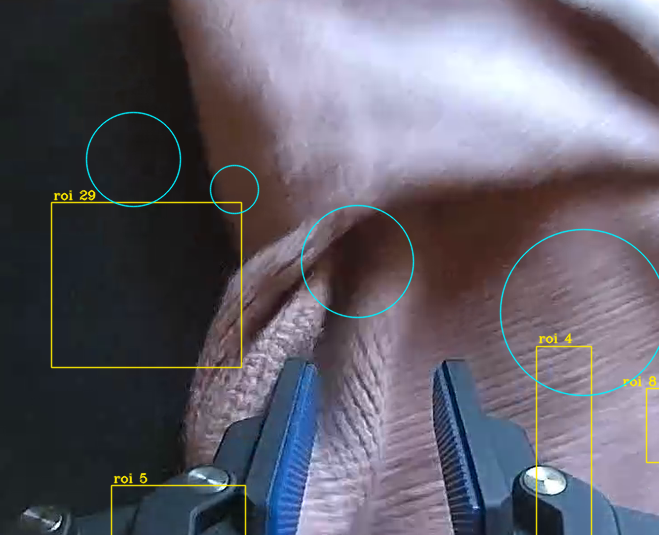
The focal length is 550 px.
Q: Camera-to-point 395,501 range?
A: 12.2 cm
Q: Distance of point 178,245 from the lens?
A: 16.9 cm
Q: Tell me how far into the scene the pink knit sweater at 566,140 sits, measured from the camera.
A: 15.6 cm
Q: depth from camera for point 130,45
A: 21.1 cm
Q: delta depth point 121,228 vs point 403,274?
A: 2.3 cm
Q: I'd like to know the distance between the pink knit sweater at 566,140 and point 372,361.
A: 9.0 cm
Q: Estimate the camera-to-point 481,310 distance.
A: 14.6 cm
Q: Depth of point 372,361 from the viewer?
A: 13.3 cm
